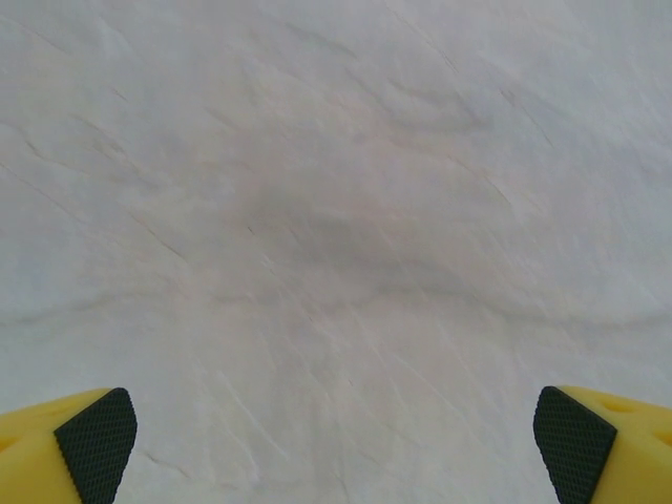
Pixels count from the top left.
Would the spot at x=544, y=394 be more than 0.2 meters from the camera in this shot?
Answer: no
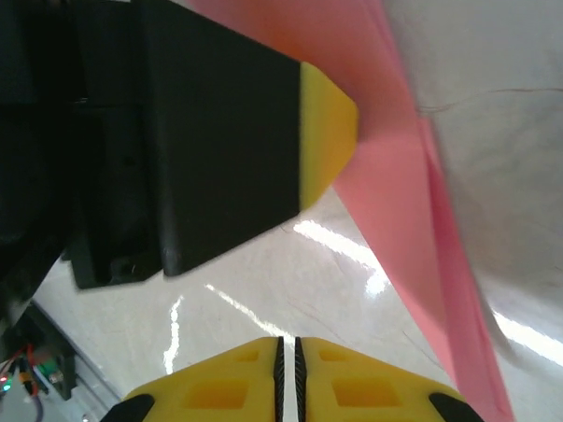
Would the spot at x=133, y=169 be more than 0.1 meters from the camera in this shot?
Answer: no
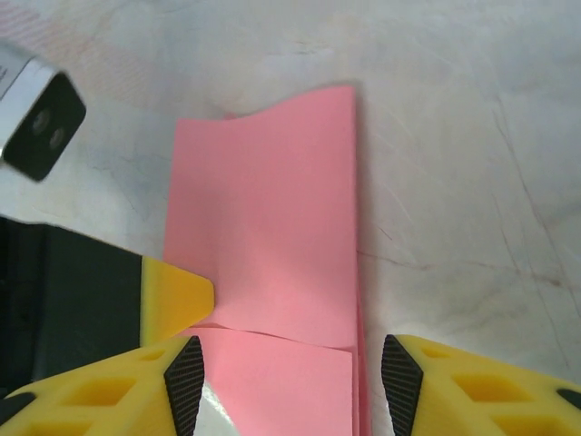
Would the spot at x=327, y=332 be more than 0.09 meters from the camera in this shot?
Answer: yes
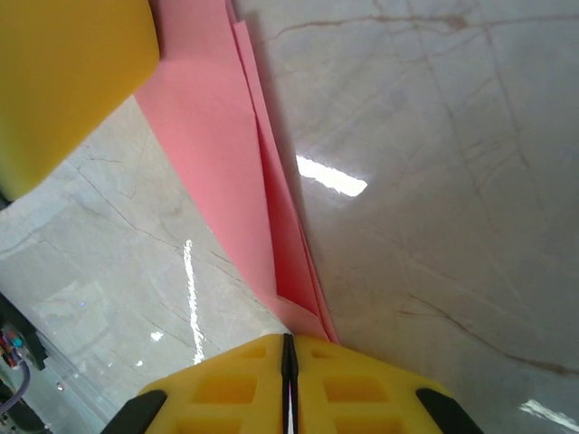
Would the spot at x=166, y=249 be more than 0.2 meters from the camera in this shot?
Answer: no
